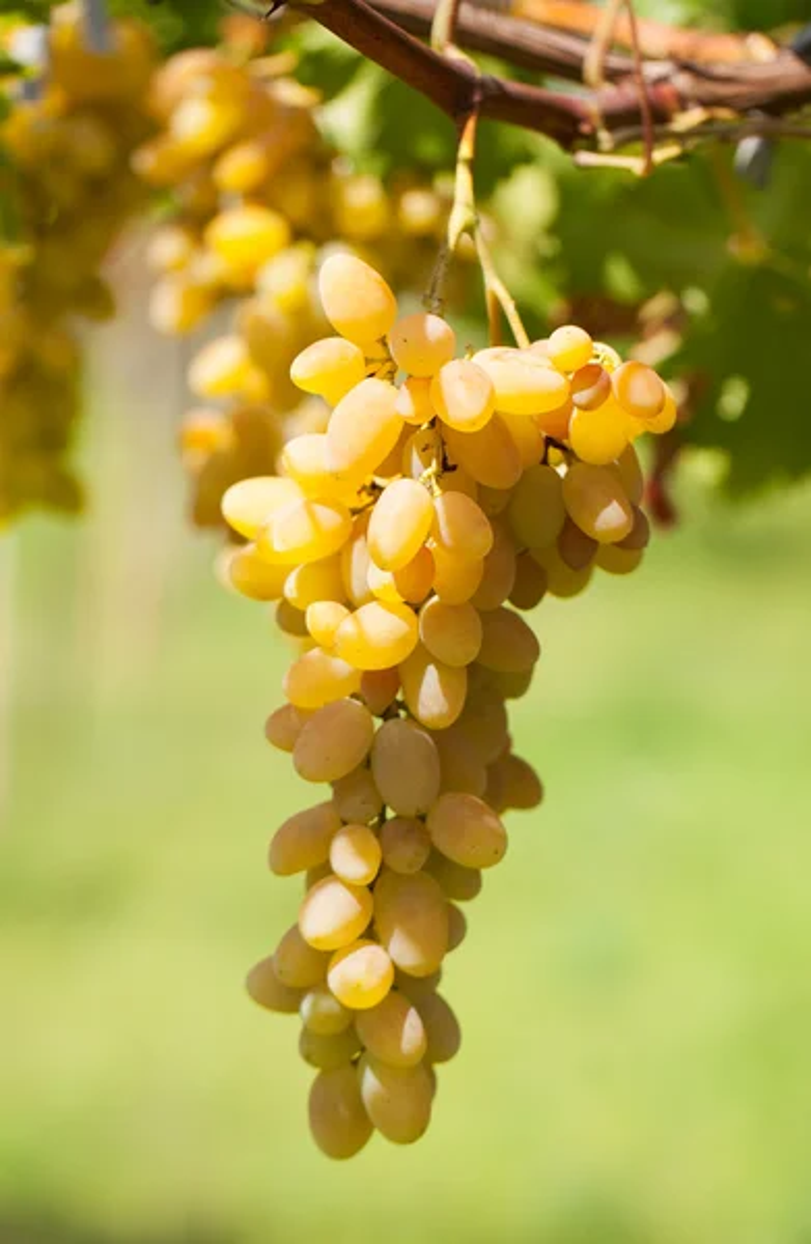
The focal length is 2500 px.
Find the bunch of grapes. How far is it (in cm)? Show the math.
Pixel: (415, 654)
Opposite edges: (341, 1157), (453, 330)
Size in the image = sqrt((453 - 341)**2 + (1157 - 330)**2) = 835 px
True size ~ 19.9 cm
Depth = focal length * true size / size in the image = 2500 * 19.9 / 835 = 59.6 cm
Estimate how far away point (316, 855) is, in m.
0.609
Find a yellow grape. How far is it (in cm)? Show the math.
Pixel: (411, 921)
Opposite edges: (399, 873), (426, 975)
Size in the image = sqrt((426 - 399)**2 + (975 - 873)**2) = 106 px
True size ~ 2.5 cm
Depth = focal length * true size / size in the image = 2500 * 2.5 / 106 = 59.0 cm
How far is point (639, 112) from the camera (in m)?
0.685
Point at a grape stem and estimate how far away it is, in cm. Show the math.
Pixel: (498, 291)
Opposite edges: (476, 227), (523, 349)
Size in the image = sqrt((523 - 476)**2 + (349 - 227)**2) = 131 px
True size ~ 3.2 cm
Depth = focal length * true size / size in the image = 2500 * 3.2 / 131 = 61.1 cm
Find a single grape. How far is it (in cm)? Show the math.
Pixel: (405, 768)
Opposite edges: (395, 718), (415, 815)
Size in the image = sqrt((415 - 395)**2 + (815 - 718)**2) = 99 px
True size ~ 2.4 cm
Depth = focal length * true size / size in the image = 2500 * 2.4 / 99 = 60.6 cm
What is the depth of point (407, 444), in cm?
59.5
